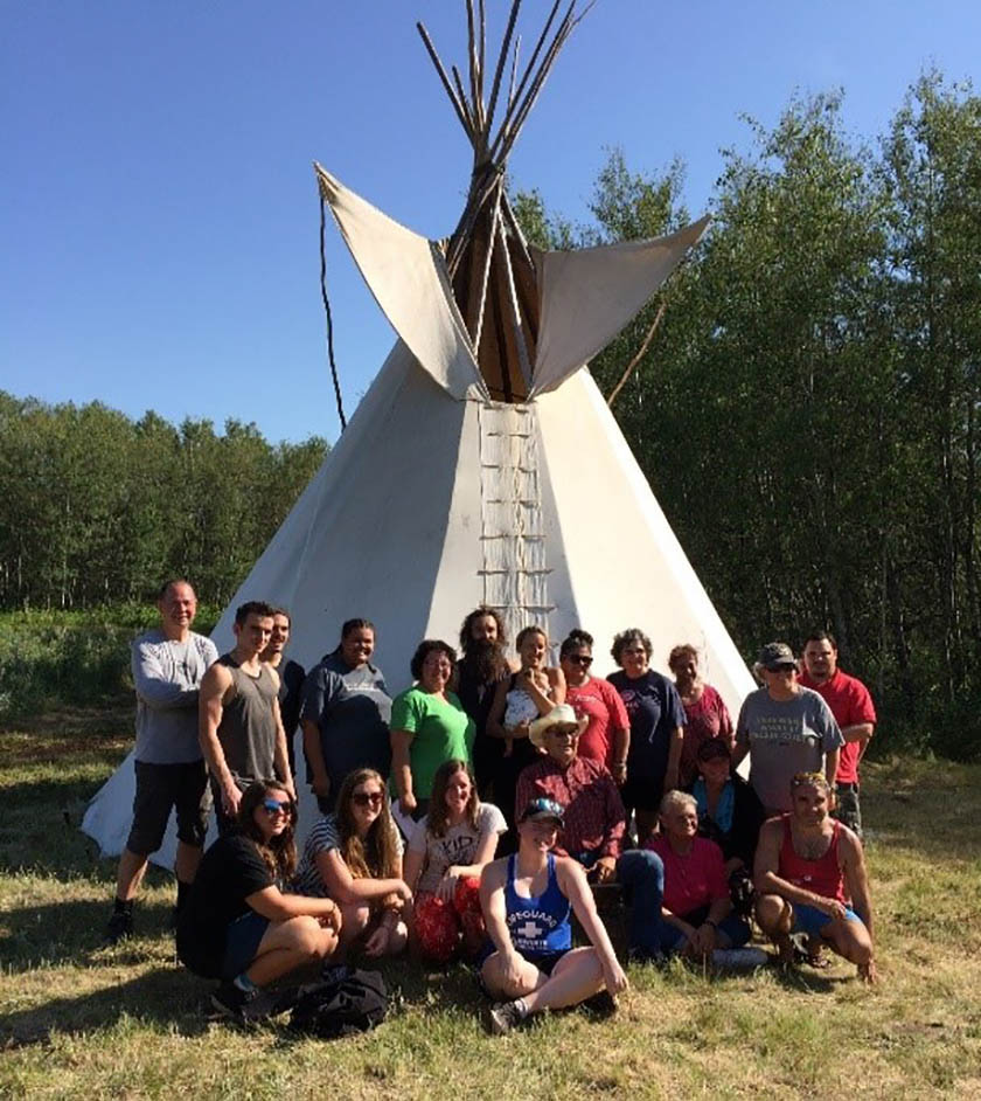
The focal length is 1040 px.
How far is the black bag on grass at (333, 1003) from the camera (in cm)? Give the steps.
Endpoints: (289, 1016), (388, 991)
Real size ≈ 29.9 cm
Apparent size = √((388 − 289)² + (1016 − 991)²) = 102 px
Depth = focal length × real size / apparent size = 1040 × 29.9 / 102 = 304.9 cm
